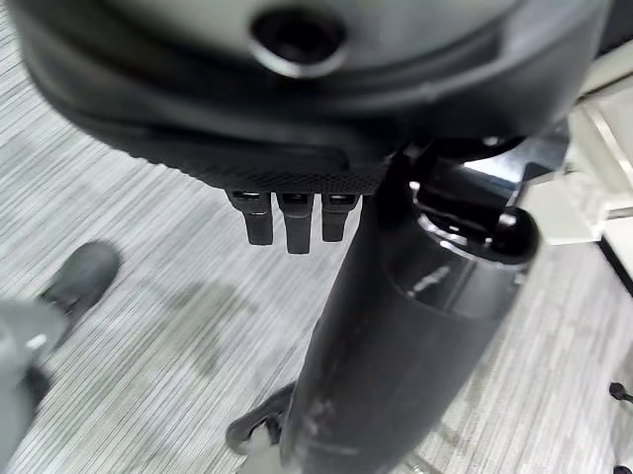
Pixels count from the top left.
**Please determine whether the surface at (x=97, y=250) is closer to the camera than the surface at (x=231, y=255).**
yes

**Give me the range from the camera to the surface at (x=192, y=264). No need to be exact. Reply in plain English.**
57 cm.

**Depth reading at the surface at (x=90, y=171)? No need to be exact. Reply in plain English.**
Estimated at 52 cm.

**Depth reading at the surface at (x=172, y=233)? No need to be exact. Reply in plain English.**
56 cm, roughly.

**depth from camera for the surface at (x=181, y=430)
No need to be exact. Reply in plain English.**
Maybe 55 cm.

